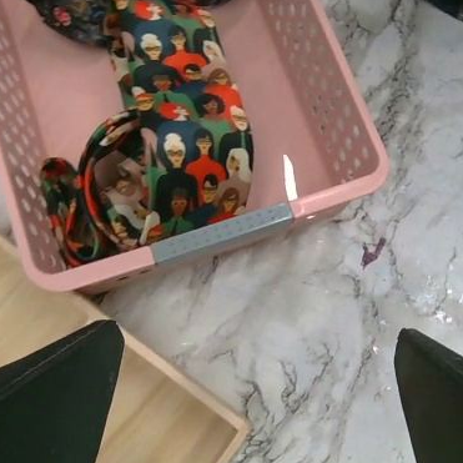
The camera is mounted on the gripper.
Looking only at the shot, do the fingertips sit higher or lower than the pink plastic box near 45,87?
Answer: lower
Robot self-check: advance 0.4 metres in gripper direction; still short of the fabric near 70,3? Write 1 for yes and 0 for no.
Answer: 0
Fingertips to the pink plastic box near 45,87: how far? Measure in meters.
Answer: around 0.312 metres
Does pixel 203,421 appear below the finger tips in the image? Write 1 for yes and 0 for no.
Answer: 1
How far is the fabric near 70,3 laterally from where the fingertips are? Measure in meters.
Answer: 0.129 metres left
